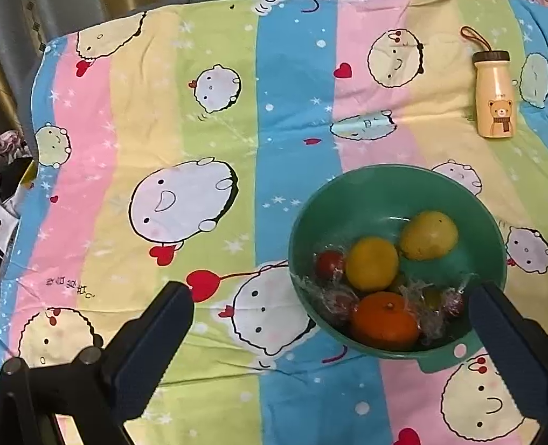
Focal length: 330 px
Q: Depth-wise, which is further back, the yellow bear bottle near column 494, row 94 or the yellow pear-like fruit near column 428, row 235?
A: yellow bear bottle
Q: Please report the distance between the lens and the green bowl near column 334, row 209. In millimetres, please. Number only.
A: 351
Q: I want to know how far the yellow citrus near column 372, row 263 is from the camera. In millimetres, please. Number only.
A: 311
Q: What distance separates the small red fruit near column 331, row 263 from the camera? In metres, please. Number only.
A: 0.339
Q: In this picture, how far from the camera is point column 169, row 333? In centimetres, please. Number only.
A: 9.7
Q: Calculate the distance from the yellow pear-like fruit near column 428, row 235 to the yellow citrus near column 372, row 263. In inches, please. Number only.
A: 2.7
